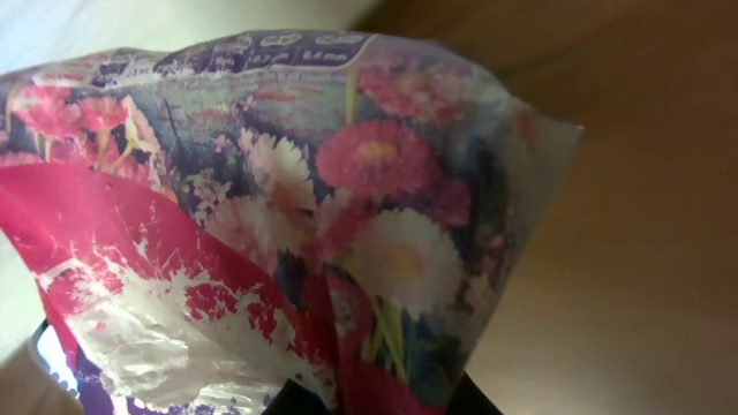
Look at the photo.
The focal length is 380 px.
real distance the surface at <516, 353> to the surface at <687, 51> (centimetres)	18.5
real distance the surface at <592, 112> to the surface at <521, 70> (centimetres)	4.7
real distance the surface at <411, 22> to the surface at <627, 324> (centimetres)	22.5
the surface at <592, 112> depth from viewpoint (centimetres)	20.8
